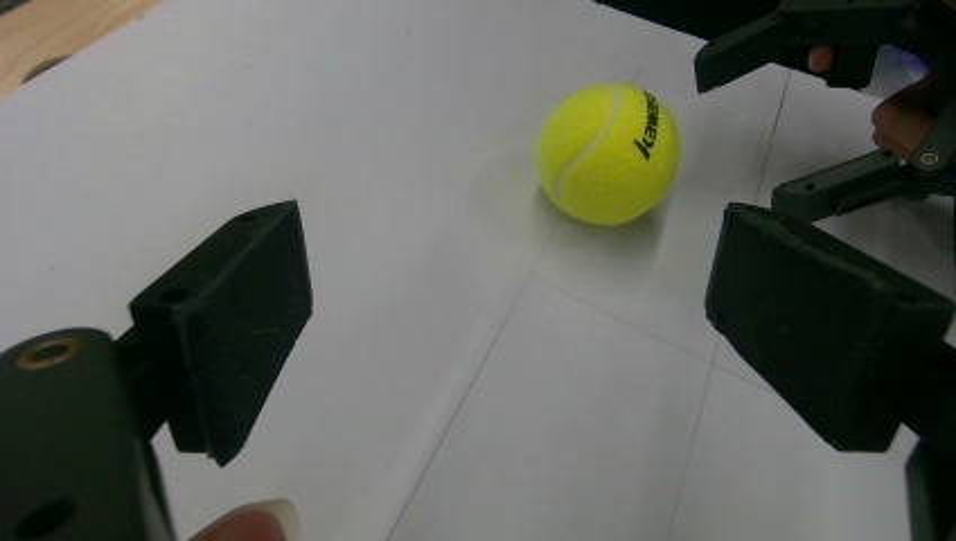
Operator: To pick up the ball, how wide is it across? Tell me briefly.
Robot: A gripper closing on the ball needs an opening of about 6.3 centimetres.
